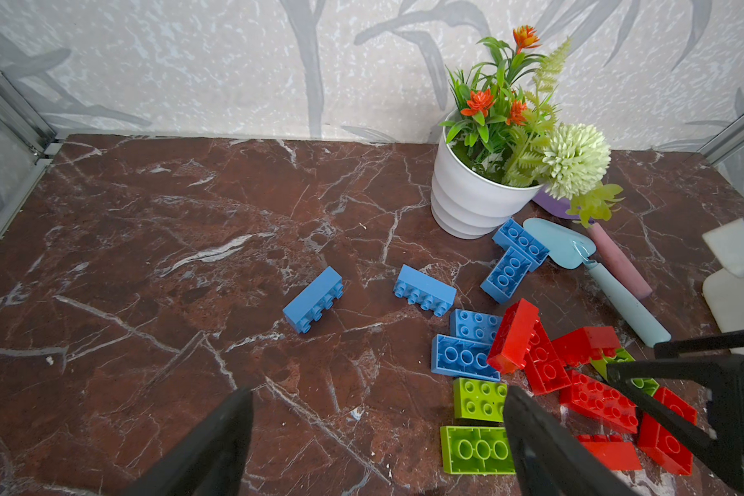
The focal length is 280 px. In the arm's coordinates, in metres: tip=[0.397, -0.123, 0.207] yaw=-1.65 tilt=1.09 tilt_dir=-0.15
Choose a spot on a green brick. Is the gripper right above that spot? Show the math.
Green brick: pixel (475, 448)
Spot straight below the gripper: (346, 438)
Offset right in the picture ≈ 0.111 m
Offset up in the picture ≈ -0.008 m
Picture right, in the arm's axes = (cos(yaw), sin(yaw)) = (cos(-1.65), sin(-1.65)) = (-0.079, -0.997)
Picture up, in the arm's axes = (-sin(yaw), cos(yaw)) = (0.997, -0.079)
Move = offset right * picture right + offset up * picture up = 0.111 * (-0.079, -0.997) + (-0.008) * (0.997, -0.079) = (-0.017, -0.110) m
New position = tip + move = (0.397, -0.123) + (-0.017, -0.110) = (0.380, -0.233) m
Length of the move = sqrt((-0.017)^2 + (-0.110)^2) = 0.111 m
Lined up (within 0.02 m)? 0.111 >= 0.02, so no
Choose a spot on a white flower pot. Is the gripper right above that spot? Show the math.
White flower pot: pixel (475, 203)
Spot straight below the gripper: (346, 438)
Offset right in the picture ≈ 0.126 m
Offset up in the picture ≈ 0.197 m
Picture right, in the arm's axes = (cos(yaw), sin(yaw)) = (cos(-1.65), sin(-1.65)) = (-0.079, -0.997)
Picture up, in the arm's axes = (-sin(yaw), cos(yaw)) = (0.997, -0.079)
Move = offset right * picture right + offset up * picture up = 0.126 * (-0.079, -0.997) + 0.197 * (0.997, -0.079) = (0.186, -0.141) m
New position = tip + move = (0.397, -0.123) + (0.186, -0.141) = (0.583, -0.264) m
Length of the move = sqrt(0.186^2 + (-0.141)^2) = 0.233 m
Lined up (within 0.02 m)? 0.233 >= 0.02, so no
